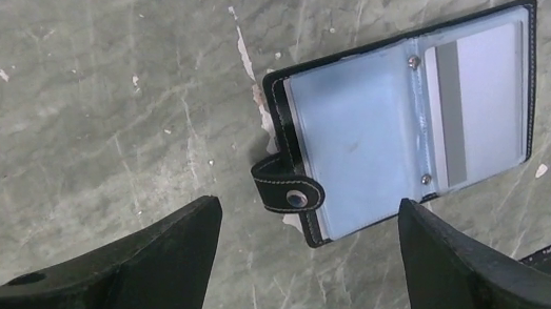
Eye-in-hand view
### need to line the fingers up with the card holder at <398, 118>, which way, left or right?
Right

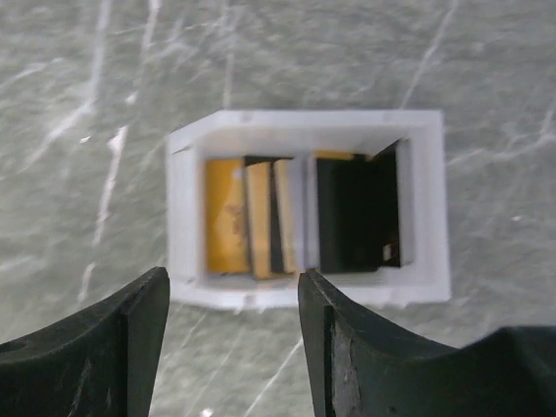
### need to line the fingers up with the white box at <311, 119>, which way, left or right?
Right

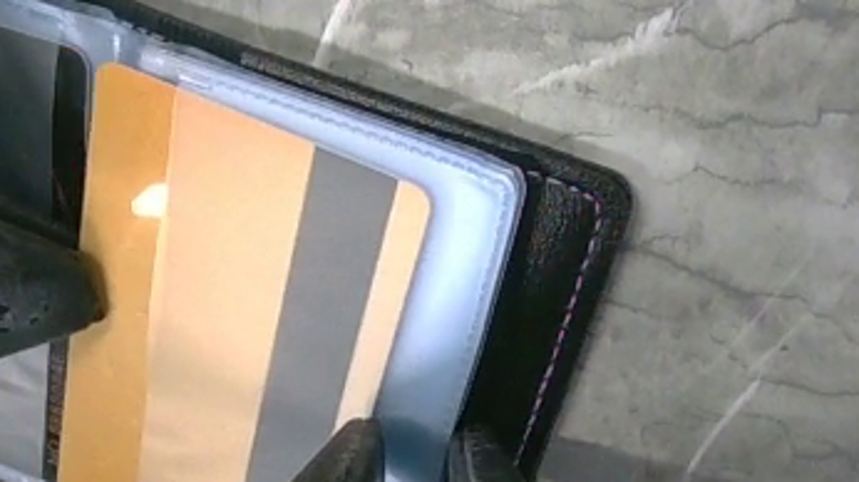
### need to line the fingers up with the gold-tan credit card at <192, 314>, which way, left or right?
Left

